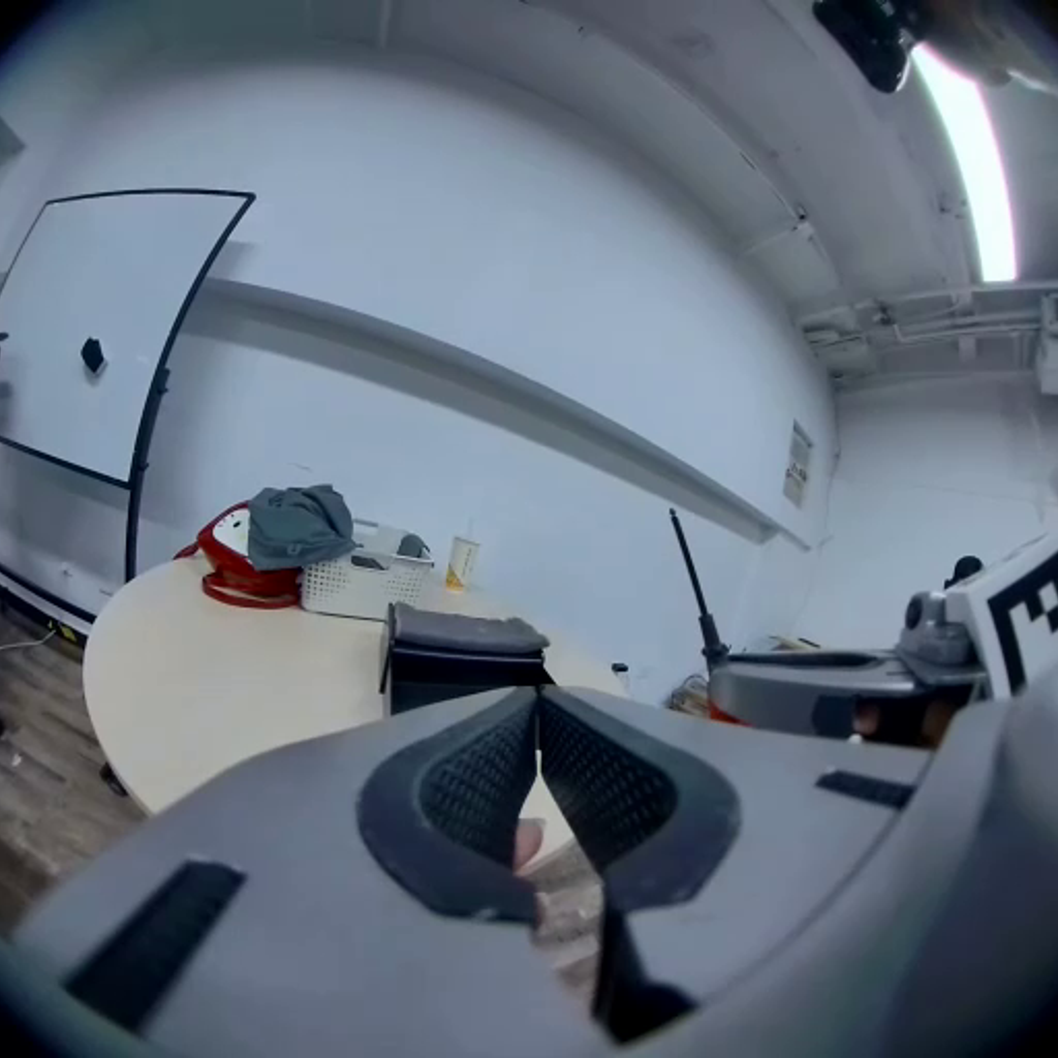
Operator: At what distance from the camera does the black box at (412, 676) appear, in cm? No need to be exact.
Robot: 40
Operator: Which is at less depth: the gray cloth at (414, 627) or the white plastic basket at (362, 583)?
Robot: gray cloth
